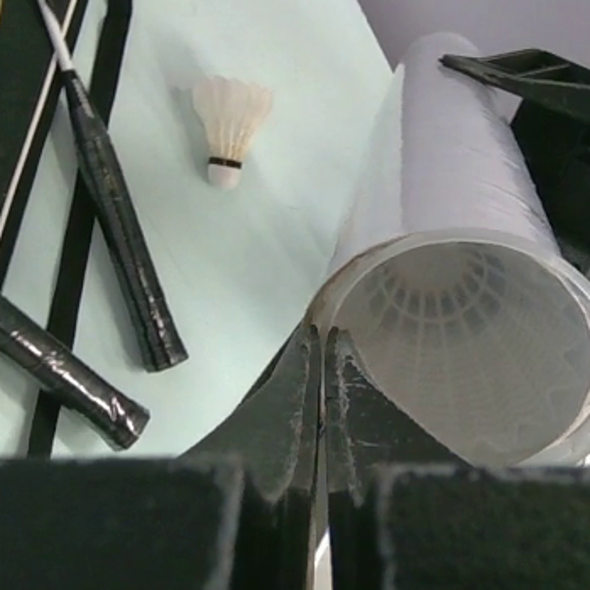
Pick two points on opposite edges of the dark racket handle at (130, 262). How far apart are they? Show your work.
Real size ~ 20.7 cm
Endpoints: (63, 71), (168, 367)
Size in pixels = sqrt((168 - 63)**2 + (367 - 71)**2) = 314 px
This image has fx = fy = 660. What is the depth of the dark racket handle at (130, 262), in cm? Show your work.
Depth = focal length * real size / size in pixels = 660 * 20.7 / 314 = 43.5 cm
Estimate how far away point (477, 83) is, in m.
0.336
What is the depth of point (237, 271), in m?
0.542
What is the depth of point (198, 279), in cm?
50.8
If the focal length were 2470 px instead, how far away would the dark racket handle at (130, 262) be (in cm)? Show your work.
Depth = focal length * real size / size in pixels = 2470 * 20.7 / 314 = 162.8 cm
